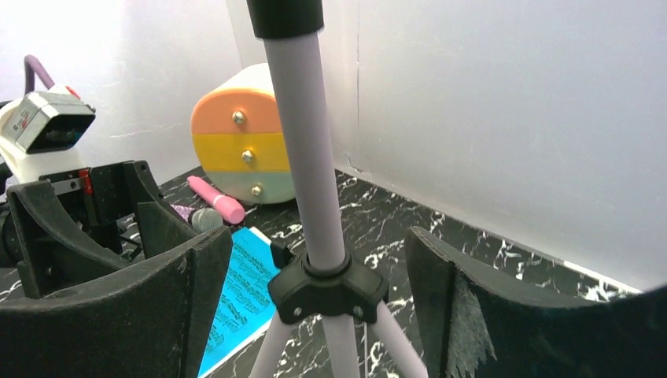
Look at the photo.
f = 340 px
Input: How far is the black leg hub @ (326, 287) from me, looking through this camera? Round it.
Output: About 0.17m from the camera.
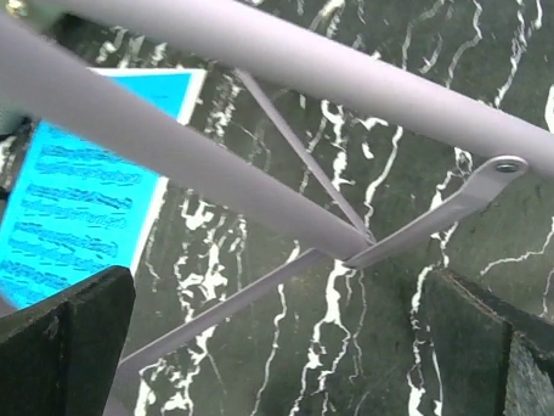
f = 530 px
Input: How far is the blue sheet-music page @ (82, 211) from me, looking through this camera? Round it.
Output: About 0.48m from the camera.
